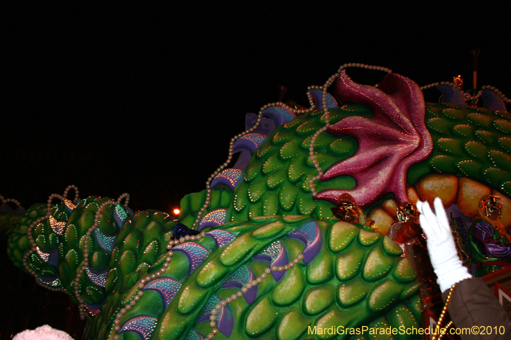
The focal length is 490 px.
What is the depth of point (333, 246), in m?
1.488
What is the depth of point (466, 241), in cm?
183.6
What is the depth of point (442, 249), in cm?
122.9
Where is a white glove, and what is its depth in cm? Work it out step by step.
Pixel: (441, 245)
Edge pixels: (426, 201), (453, 284)
Size in pixels = √((453 - 426)² + (284 - 201)²) = 87 px
Actual size ≈ 22.0 cm
Depth = focal length · actual size / size in pixels = 490 · 22.0 / 87 = 123.9 cm
